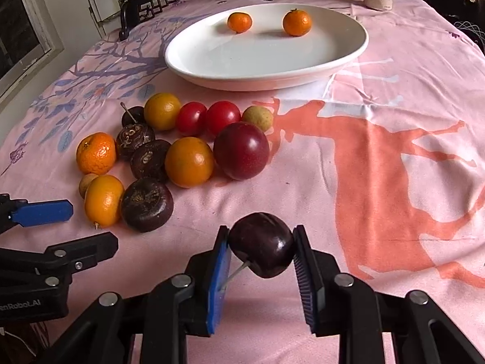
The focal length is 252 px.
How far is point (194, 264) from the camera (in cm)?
8.8
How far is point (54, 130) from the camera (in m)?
0.277
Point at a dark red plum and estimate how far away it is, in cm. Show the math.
Location: (241, 150)
Opposite edges: (221, 170), (262, 131)
Apparent size = sqrt((262 - 221)^2 + (170 - 131)^2) = 57 px
Physical size ≈ 3.9 cm
Distance = focal length * physical size / apparent size = 252 * 3.9 / 57 = 17.2 cm
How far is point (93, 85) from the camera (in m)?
0.343
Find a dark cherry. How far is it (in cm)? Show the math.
Location: (262, 244)
Opposite edges: (239, 219), (288, 265)
Apparent size = sqrt((288 - 239)^2 + (265 - 219)^2) = 67 px
Physical size ≈ 2.9 cm
Distance = focal length * physical size / apparent size = 252 * 2.9 / 67 = 10.9 cm
